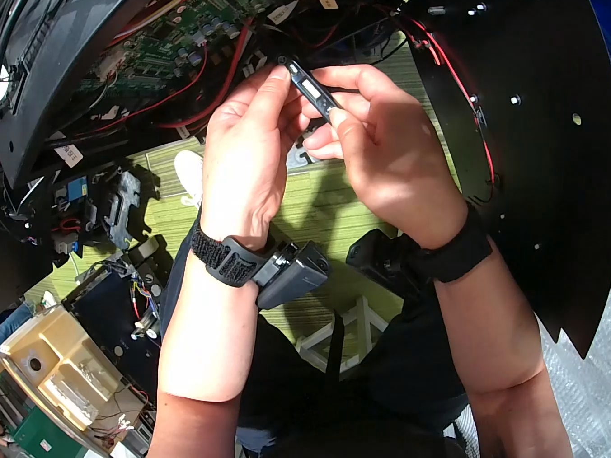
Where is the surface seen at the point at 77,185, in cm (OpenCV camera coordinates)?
(-56.5, -10.0, 51.2)

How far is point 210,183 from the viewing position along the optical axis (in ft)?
0.561

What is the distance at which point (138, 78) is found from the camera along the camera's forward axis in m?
0.161

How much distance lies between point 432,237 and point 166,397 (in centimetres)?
26.9

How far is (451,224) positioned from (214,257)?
0.492 feet

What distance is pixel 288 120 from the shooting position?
23.1 cm

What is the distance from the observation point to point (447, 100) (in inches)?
11.19

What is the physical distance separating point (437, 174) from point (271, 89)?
0.121m

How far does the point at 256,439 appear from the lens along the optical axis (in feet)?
1.172

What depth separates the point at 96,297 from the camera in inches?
22.14

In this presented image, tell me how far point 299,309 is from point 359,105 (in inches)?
28.74

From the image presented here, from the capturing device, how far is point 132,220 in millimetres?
769

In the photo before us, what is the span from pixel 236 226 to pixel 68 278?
4.578 feet

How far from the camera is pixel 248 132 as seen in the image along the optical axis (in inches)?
6.51

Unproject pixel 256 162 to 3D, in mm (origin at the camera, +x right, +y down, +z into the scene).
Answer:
(-30, -41, 167)

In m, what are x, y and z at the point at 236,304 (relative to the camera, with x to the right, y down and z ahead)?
(-0.052, 0.057, 0.202)

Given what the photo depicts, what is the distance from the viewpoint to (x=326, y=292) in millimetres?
802
